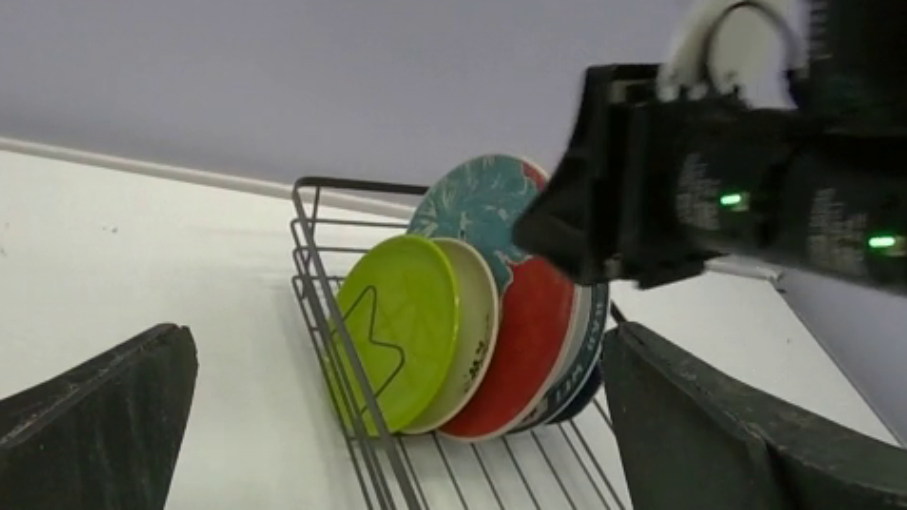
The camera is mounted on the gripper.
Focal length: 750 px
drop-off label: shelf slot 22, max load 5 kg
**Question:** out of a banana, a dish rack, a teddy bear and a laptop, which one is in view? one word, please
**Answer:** rack

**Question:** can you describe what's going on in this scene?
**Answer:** a wire rack holding several colorful plates sits on a white surface in front of a plain pale wall. a black robotic device reaches in from the right, and dark gripper fingers show at the bottom corners.

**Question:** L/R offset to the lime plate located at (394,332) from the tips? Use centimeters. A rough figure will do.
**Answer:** left: 2 cm

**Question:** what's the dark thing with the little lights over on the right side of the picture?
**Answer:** it looks like a black robot arm or gripper with small glowing green lights on it.

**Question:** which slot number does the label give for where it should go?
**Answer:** slot 22

